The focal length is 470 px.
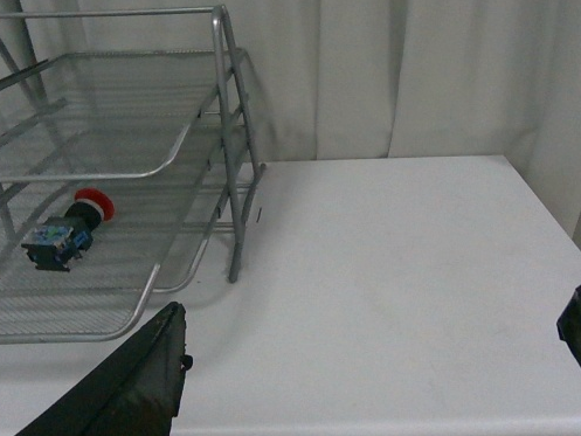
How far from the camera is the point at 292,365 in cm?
41.4

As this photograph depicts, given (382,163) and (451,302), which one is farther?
(382,163)

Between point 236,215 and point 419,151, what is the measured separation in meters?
0.338

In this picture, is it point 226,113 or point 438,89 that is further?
point 438,89

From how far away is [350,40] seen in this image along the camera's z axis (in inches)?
24.26

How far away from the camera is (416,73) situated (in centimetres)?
63.8

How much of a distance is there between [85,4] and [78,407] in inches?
25.85

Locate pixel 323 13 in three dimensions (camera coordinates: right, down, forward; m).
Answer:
(0.043, -0.268, 0.597)

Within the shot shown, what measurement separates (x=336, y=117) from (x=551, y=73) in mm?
312

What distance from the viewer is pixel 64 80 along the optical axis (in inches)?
26.05

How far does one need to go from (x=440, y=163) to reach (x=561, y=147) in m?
0.173

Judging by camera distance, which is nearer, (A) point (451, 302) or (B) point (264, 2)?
(A) point (451, 302)

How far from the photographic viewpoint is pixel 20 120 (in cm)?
59.0

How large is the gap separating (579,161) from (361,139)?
0.311 metres

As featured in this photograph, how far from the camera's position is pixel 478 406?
36.4 centimetres

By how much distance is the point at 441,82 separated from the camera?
0.649 metres

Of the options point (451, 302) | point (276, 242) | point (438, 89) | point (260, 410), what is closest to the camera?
point (260, 410)

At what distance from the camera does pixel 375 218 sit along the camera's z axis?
0.598 meters

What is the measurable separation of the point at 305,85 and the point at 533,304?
41.0 cm

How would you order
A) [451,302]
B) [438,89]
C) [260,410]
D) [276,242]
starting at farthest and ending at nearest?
[438,89] > [276,242] > [451,302] > [260,410]

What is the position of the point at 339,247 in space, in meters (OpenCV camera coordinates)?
(0.059, 0.034, 0.551)

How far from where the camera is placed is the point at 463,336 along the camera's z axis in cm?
42.6

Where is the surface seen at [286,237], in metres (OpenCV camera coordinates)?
(-0.004, 0.024, 0.571)
